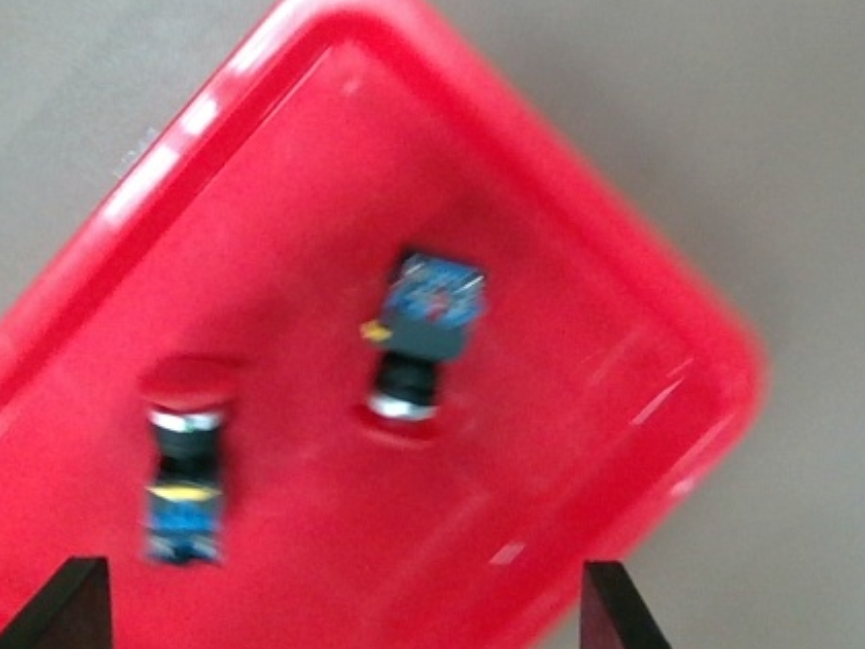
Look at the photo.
Along the direction of approach, how far does the red tray at (390,573) lie ahead of the tips in m?
Answer: 0.202 m
How far sideways must you move the gripper to be aligned with the red tray at (390,573) in m?
Answer: right by 0.005 m
